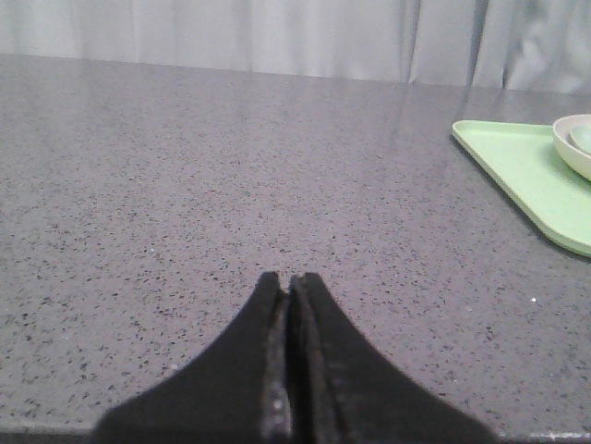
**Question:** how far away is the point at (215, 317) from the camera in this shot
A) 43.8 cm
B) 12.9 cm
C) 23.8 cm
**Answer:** C) 23.8 cm

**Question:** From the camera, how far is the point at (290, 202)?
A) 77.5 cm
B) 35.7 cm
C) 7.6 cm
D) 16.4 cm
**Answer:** B) 35.7 cm

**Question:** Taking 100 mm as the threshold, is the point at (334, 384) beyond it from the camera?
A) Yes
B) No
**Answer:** B) No

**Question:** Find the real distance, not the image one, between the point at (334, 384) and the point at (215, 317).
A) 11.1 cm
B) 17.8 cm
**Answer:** B) 17.8 cm

